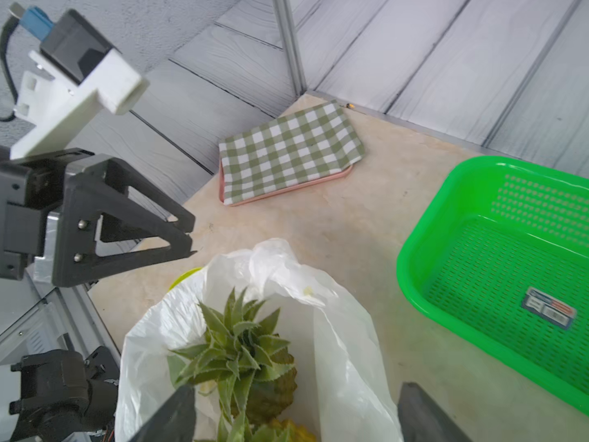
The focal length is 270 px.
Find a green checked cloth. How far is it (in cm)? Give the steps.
Position in the image: (303, 146)
Edge pixels: (223, 171), (354, 131)
Size in pixels = √((354 − 223)² + (171 − 131)²) = 137 px
Real size ≈ 30.7 cm
Distance from the camera = focal length × real size / size in pixels = 270 × 30.7 / 137 = 60.5 cm
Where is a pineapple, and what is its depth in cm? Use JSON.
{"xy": [243, 357], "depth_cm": 25.5}
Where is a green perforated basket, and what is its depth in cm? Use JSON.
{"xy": [524, 231], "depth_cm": 42.4}
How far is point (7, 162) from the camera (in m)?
0.16
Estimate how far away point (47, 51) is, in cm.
15.3
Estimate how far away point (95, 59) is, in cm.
15.9
